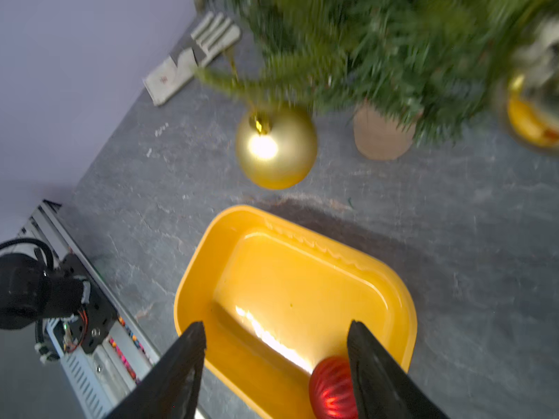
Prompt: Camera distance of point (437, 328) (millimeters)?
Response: 253

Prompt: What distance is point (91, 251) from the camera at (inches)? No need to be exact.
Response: 18

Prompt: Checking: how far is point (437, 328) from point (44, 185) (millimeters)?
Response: 791

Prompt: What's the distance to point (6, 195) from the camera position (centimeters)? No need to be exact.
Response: 50

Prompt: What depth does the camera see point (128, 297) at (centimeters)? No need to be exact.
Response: 40

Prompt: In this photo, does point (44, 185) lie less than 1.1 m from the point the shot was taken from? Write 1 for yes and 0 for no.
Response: 1

